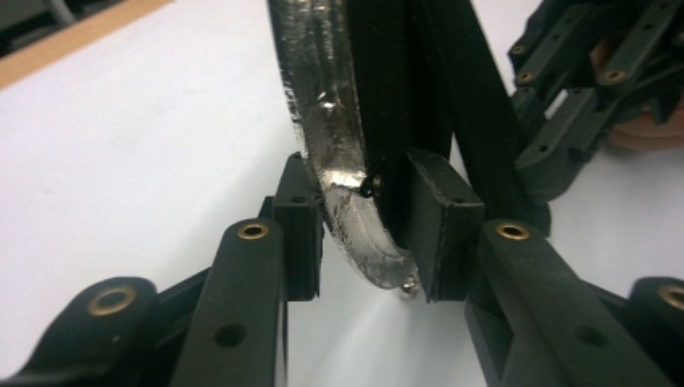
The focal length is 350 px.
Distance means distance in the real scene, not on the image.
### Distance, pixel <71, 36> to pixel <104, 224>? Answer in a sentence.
The distance is about 307 mm.

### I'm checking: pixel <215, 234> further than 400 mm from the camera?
No

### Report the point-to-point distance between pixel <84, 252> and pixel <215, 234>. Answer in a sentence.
It's about 66 mm.

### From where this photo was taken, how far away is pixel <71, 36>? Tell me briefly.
About 373 mm from the camera.

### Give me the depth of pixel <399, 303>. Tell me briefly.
Somewhere near 161 mm.

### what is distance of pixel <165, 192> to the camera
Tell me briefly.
Approximately 205 mm.

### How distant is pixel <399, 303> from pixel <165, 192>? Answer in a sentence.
It comes to 147 mm.

